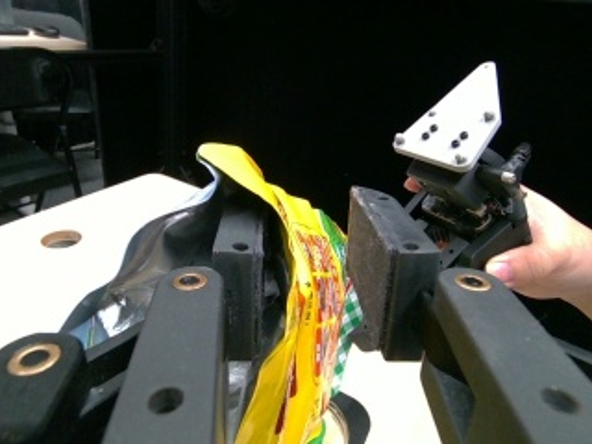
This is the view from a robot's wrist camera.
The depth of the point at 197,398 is 0.051 metres.
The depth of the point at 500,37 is 0.727 metres.
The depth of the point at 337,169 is 1.062 metres.
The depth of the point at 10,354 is 0.058 metres.
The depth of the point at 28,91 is 1.084 metres.
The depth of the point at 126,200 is 0.625 metres.
